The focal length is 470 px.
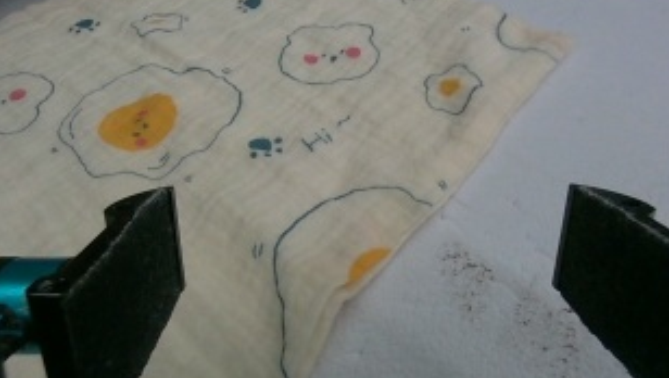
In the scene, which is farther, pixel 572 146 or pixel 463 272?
pixel 572 146

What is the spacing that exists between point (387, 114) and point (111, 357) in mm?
162

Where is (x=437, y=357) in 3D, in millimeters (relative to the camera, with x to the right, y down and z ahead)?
(31, 50, 142)

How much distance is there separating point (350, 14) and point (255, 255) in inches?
6.31

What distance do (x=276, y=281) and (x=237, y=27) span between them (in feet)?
0.537

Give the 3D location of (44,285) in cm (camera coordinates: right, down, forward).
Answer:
(-4.0, 1.3, 6.3)

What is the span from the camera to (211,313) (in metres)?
0.154

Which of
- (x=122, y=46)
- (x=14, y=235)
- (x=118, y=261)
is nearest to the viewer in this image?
(x=118, y=261)

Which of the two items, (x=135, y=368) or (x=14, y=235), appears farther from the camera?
(x=14, y=235)

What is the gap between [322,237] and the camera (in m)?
0.171

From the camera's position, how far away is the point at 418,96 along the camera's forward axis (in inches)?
8.57

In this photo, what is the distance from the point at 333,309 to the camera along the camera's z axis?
153 millimetres

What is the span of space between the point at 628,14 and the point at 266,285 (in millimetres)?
233

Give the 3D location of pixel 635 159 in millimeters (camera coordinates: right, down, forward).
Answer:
(117, -11, 187)

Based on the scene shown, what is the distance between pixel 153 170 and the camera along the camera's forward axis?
196 millimetres

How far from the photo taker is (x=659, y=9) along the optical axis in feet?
0.824

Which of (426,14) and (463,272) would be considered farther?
(426,14)

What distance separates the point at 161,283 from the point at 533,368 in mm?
109

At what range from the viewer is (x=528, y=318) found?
0.148 m

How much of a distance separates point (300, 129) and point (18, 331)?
15.3 centimetres

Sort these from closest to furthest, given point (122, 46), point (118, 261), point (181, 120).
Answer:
point (118, 261) < point (181, 120) < point (122, 46)

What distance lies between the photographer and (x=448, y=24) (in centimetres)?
25.2

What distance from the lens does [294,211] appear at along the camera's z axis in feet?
0.587
